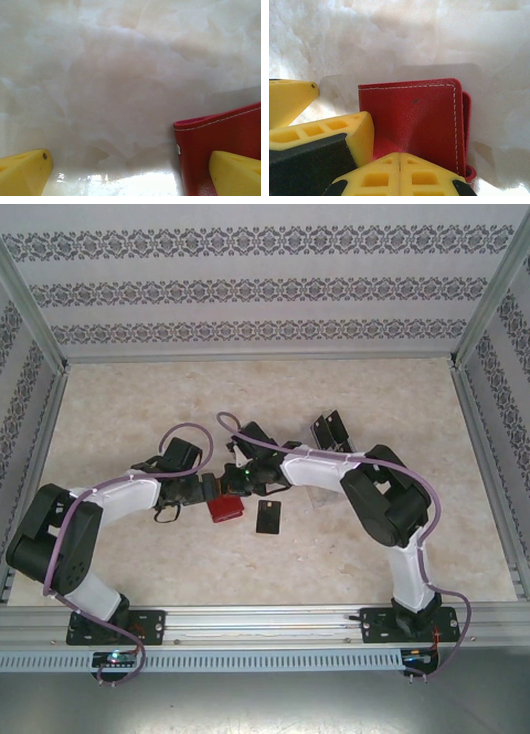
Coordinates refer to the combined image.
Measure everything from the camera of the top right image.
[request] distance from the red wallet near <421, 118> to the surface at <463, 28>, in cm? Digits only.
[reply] 5.1
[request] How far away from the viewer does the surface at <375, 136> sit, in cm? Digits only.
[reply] 11.3
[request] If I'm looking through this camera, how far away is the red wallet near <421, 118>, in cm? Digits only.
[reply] 9.1
